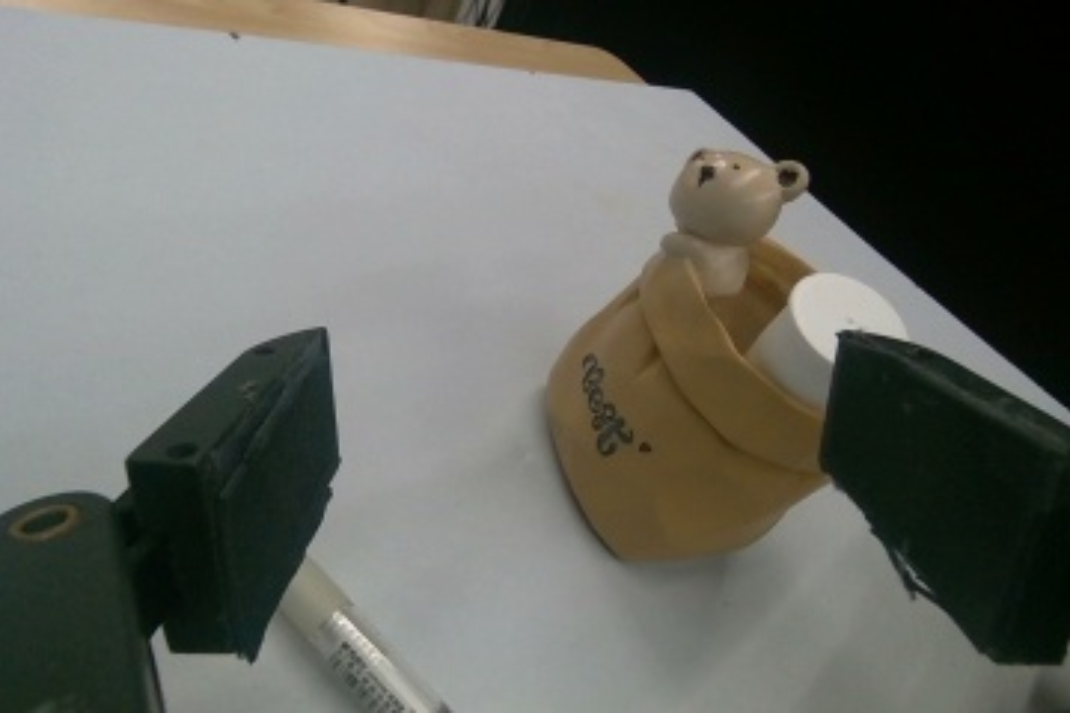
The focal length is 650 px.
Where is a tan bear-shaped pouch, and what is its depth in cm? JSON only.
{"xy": [688, 441], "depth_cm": 16.0}
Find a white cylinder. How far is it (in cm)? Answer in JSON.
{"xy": [836, 304], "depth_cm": 13.8}
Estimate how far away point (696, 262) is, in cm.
16.4
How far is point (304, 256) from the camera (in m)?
0.225
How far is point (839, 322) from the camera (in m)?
0.136
